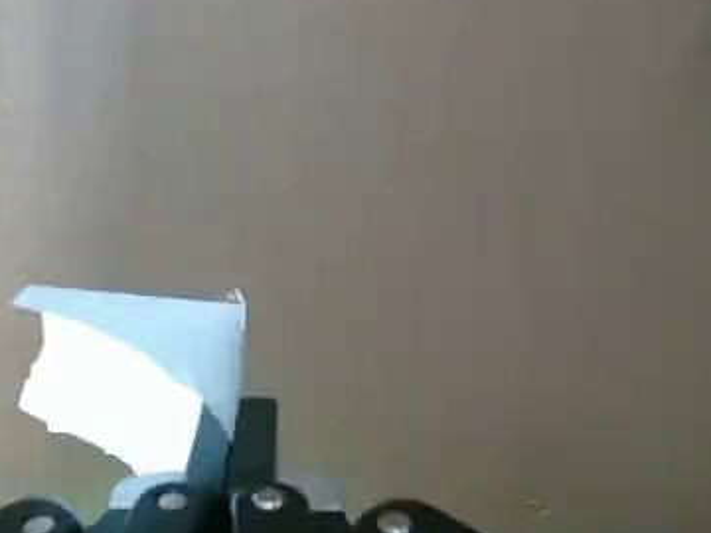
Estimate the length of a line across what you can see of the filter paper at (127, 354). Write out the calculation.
Real size ≈ 3.6 cm
Endpoints: (122, 460), (130, 294)
Apparent size = √((130 − 122)² + (460 − 294)²) = 166 px
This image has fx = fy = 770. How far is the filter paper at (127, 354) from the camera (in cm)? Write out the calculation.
Depth = focal length × real size / apparent size = 770 × 3.6 / 166 = 16.7 cm
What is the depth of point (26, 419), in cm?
56.4
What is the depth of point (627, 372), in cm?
49.2
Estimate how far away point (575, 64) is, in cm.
40.9
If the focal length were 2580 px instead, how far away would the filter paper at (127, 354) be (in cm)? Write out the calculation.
Depth = focal length × real size / apparent size = 2580 × 3.6 / 166 = 56.0 cm
